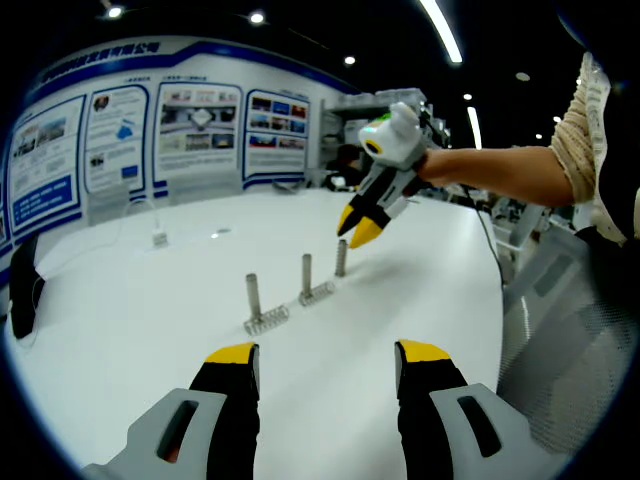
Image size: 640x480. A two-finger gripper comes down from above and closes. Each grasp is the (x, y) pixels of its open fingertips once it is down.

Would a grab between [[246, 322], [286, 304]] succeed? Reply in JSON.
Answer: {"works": false, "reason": "misses"}

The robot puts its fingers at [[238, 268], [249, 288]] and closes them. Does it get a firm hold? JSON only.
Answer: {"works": false, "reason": "misses"}

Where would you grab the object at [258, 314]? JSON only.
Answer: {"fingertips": [[240, 316], [273, 290]]}

